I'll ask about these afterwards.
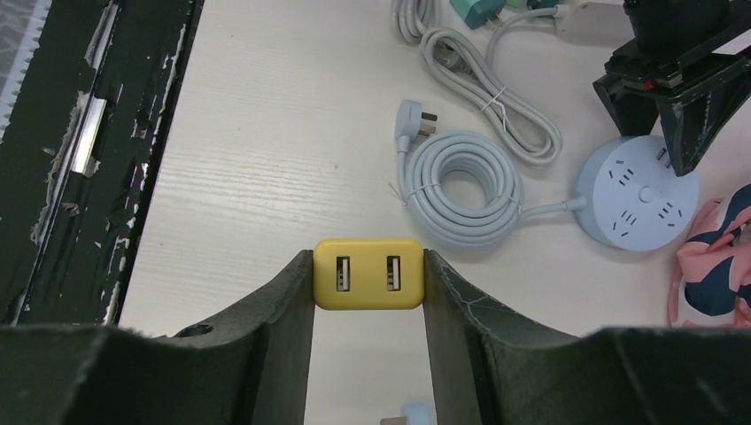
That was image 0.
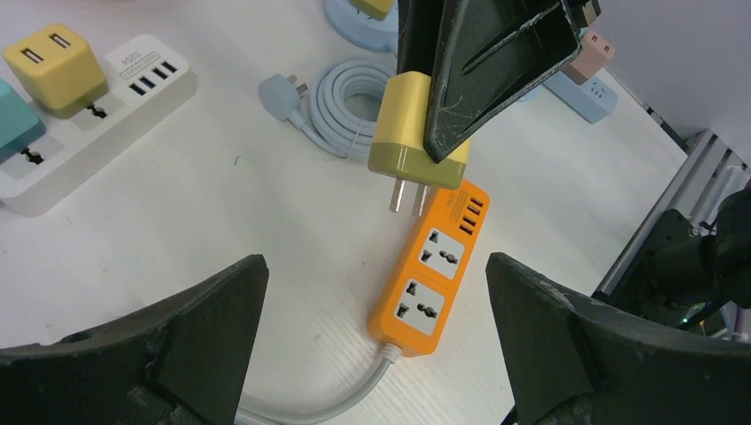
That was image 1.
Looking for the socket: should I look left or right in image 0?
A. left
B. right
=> B
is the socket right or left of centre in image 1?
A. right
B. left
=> B
